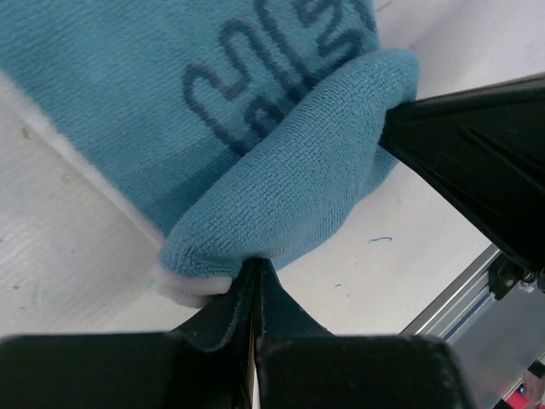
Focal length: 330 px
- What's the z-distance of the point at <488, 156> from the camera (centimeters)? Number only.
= 12.0
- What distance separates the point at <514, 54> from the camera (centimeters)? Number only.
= 22.7
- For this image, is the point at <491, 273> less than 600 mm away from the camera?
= Yes
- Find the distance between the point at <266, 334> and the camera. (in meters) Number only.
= 0.071
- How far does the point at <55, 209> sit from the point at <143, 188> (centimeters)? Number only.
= 3.2
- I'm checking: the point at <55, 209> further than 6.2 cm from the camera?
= Yes
